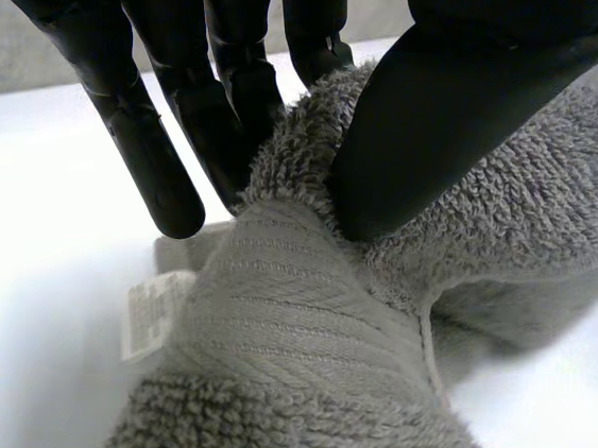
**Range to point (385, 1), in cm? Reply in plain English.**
That's 81.7 centimeters.

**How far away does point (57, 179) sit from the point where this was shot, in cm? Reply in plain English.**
Approximately 37.1 centimeters.

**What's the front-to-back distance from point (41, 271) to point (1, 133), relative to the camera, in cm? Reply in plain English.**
15.9 centimeters more distance.

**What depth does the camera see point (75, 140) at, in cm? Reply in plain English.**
Roughly 43.3 centimeters from the viewpoint.

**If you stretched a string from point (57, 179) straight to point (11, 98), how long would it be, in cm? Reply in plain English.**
~24.2 centimeters

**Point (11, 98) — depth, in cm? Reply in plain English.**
52.2 centimeters from the camera.

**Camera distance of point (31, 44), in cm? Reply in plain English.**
52.7 centimeters from the camera.

